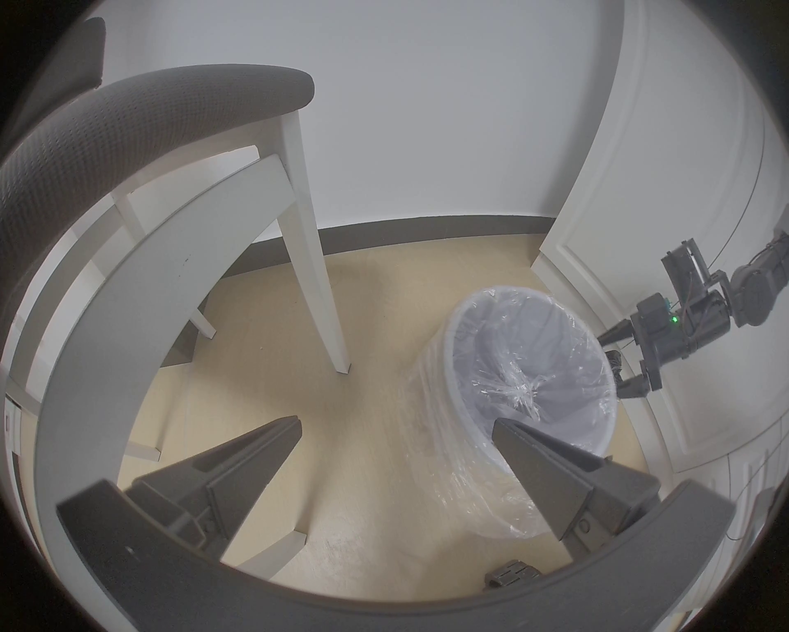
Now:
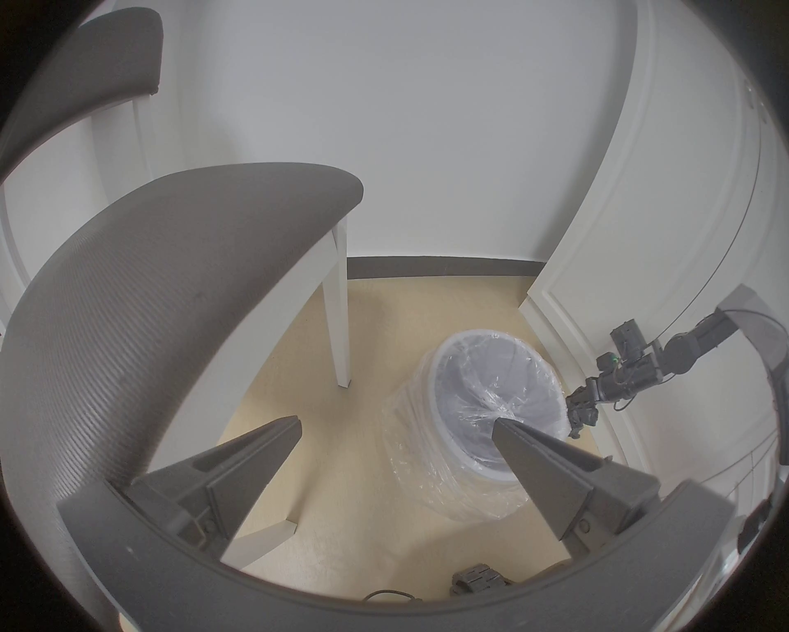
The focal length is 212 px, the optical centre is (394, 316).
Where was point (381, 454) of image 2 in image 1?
[394, 446]
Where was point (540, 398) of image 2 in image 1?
[576, 368]
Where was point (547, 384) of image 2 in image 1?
[585, 346]
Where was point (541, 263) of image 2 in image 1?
[551, 218]
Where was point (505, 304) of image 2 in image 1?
[516, 264]
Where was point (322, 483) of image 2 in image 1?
[330, 487]
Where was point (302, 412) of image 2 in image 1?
[301, 410]
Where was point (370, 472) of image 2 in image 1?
[382, 470]
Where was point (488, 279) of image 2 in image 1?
[493, 238]
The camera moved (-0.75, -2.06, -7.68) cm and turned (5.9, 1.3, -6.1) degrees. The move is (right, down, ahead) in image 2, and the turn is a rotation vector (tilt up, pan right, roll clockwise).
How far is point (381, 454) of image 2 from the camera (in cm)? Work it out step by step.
Same point in image 1: (394, 446)
Lens distortion: too large to triangulate
Depth ≈ 39.8 cm
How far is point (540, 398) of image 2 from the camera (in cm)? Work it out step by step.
Same point in image 1: (576, 368)
Lens distortion: too large to triangulate
Depth ≈ 30.0 cm
